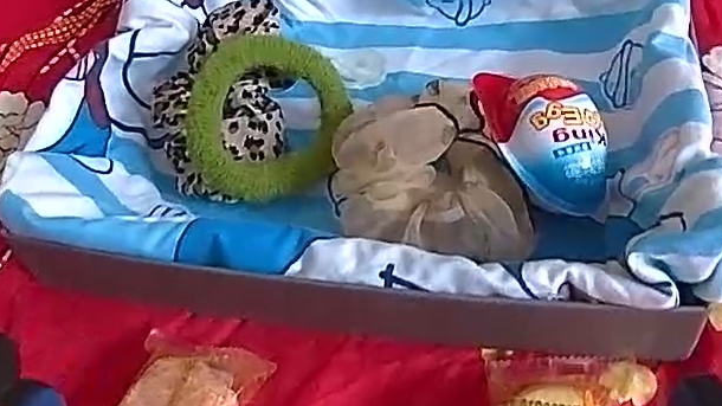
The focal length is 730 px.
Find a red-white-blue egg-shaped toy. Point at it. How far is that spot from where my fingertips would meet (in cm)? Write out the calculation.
Where the fingertips would meet: at (378, 374), depth ≈ 12.9 cm
Red-white-blue egg-shaped toy: at (550, 135), depth ≈ 28.5 cm
Forward = object depth - fingertip depth = 28.5 - 12.9 = 15.6 cm
Right of the fingertips ≈ 7.0 cm
Down from the fingertips ≈ -5.2 cm
Total distance = √(forward² + right² + down²) = √(15.6² + 7.0² + (-5.2)²) = 17.9 cm
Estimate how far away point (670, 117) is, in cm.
28.2
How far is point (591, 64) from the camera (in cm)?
36.8
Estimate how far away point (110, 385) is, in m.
0.287
